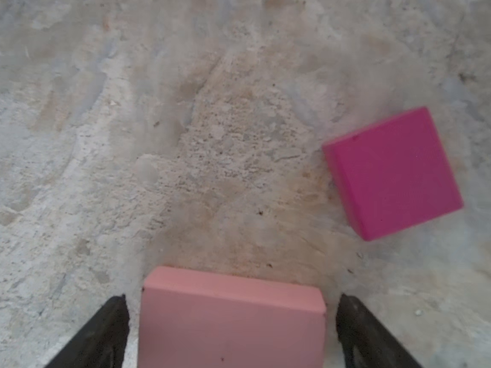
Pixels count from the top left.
Prompt: If you swept your gaze across the photo from one side edge to the other, which edge, right or left, should you start from to reach the magenta cube @ (393, 173) as early as possible?
Response: right

Prompt: Viewing this image upside down (turned, not mirrored), which side of the pink rectangle @ (230, 326) is the magenta cube @ (393, 173) on, left or right?
Response: left

